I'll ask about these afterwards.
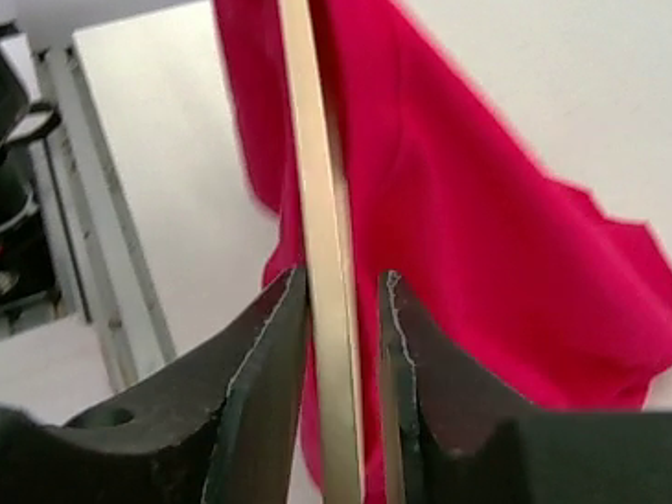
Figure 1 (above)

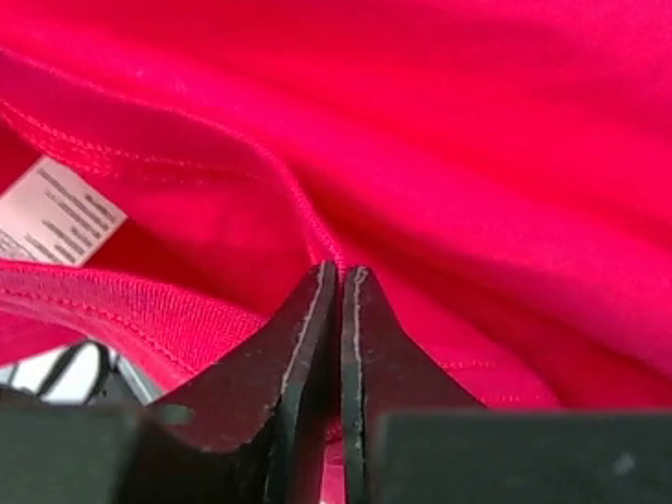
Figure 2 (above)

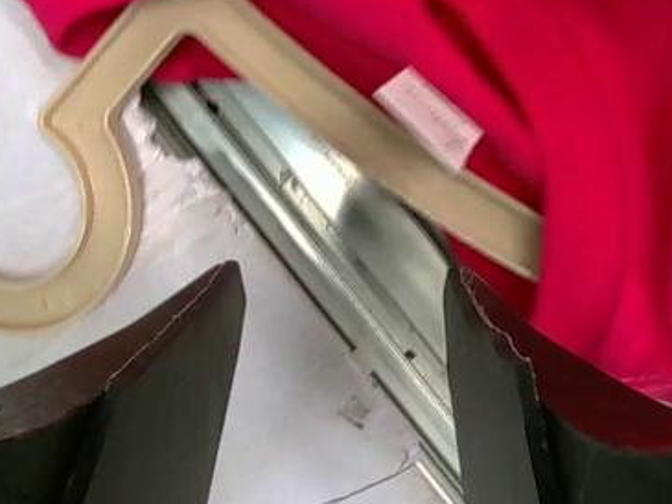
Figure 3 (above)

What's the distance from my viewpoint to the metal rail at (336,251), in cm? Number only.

21.3

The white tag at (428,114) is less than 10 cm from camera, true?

No

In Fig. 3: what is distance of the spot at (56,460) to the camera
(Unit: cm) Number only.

6.6

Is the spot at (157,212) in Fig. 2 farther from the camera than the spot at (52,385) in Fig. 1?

No

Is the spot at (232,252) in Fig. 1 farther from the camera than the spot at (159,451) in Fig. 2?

Yes

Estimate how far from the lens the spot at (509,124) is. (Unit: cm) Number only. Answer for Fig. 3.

17.8

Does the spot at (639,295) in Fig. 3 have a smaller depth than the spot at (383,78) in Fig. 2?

Yes

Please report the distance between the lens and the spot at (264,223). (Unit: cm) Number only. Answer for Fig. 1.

56.6

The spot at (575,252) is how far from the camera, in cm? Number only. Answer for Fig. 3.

17.5

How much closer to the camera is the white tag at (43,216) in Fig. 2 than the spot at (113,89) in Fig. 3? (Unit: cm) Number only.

3.8

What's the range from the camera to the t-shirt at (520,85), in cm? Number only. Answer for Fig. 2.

20.2

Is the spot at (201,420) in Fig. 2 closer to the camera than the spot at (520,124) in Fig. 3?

Yes

